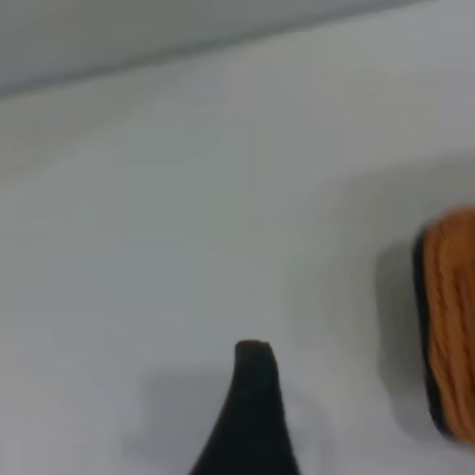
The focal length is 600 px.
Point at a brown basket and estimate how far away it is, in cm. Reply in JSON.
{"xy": [468, 337], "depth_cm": 55.6}
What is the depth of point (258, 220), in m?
0.653
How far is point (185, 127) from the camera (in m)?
0.690
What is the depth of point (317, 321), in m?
0.620
